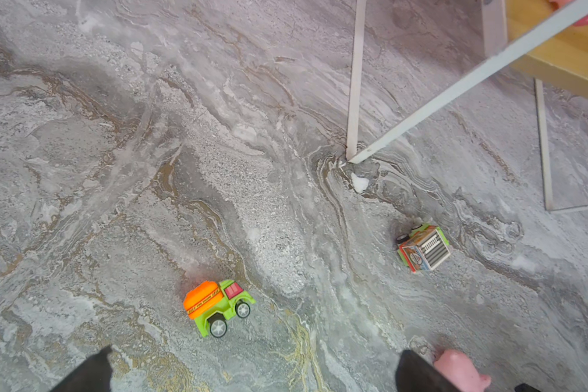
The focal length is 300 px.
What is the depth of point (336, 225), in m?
0.294
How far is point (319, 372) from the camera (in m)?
0.261
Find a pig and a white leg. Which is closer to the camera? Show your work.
Pig: pixel (454, 363), depth ≈ 28.6 cm
White leg: pixel (541, 30), depth ≈ 14.3 cm
Comparison: 14.3 < 28.6
Answer: white leg
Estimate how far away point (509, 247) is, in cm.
34.5
